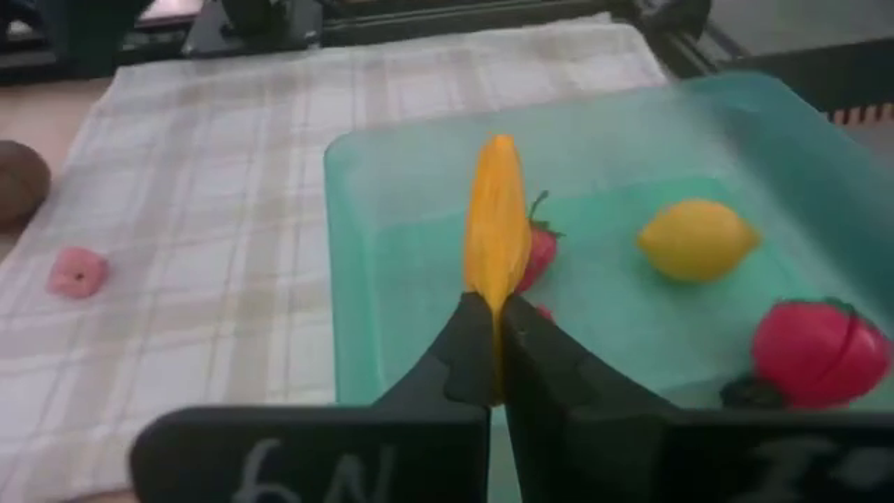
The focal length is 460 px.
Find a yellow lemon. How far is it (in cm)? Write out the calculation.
Pixel: (699, 239)
Endpoints: (662, 273), (728, 207)
Apparent size = √((728 - 662)² + (273 - 207)²) = 93 px
True size ≈ 4.6 cm
Depth = focal length · true size / apparent size = 460 · 4.6 / 93 = 22.8 cm
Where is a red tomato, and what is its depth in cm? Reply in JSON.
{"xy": [809, 348], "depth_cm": 18.8}
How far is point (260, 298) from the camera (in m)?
0.26
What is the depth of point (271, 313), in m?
0.25
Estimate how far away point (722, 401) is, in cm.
21.1
